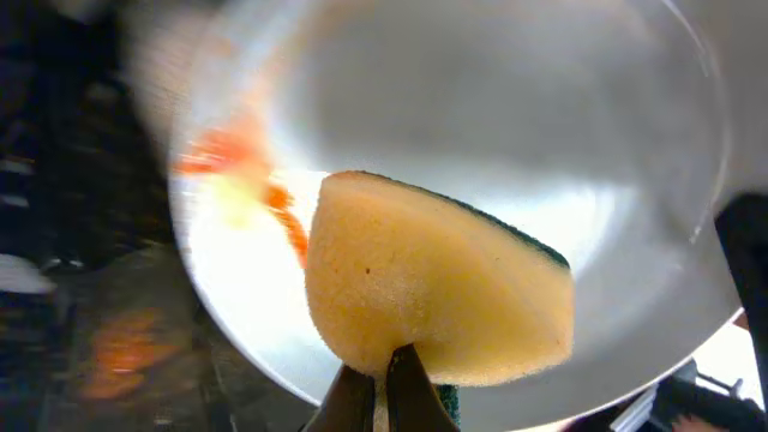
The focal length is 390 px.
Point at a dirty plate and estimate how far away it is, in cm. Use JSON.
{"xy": [504, 108], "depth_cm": 13.4}
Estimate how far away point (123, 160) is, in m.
0.117
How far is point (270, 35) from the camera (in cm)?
11.2
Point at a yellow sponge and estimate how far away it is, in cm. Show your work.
Position in the image: (438, 299)
Edges: (309, 260), (573, 322)
Apparent size = √((573 - 309)² + (322 - 260)²) = 271 px
Actual size ≈ 5.9 cm
Depth = focal length · actual size / apparent size = 390 · 5.9 / 271 = 8.5 cm
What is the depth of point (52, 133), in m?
0.106
